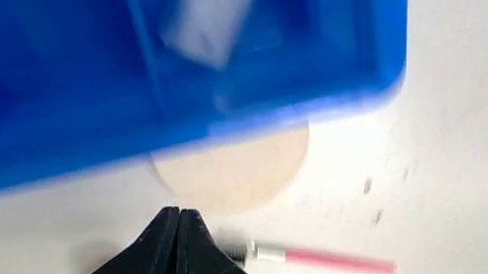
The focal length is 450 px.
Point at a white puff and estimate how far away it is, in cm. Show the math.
Pixel: (237, 167)
Edges: (170, 190), (304, 161)
Size in pixels = √((304 − 170)² + (190 − 161)²) = 137 px
Real size ≈ 8.4 cm
Depth = focal length × real size / size in pixels = 450 × 8.4 / 137 = 27.6 cm
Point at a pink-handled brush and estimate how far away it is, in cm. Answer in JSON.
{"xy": [319, 257], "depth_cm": 30.9}
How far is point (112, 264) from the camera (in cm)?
9.6
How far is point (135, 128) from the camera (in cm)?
17.7
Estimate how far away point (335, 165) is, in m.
0.28
